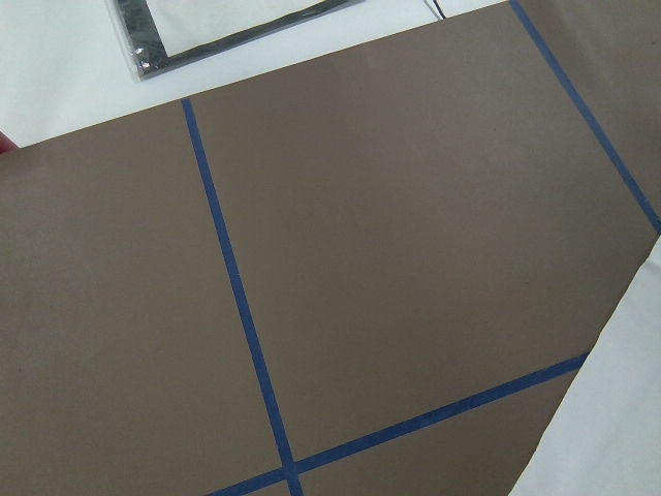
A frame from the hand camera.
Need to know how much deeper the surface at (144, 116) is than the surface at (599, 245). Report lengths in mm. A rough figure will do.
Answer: 72
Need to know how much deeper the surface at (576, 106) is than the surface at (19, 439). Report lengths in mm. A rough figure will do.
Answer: 98
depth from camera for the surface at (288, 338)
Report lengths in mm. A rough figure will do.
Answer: 439
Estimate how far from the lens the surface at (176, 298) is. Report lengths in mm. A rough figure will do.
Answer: 456
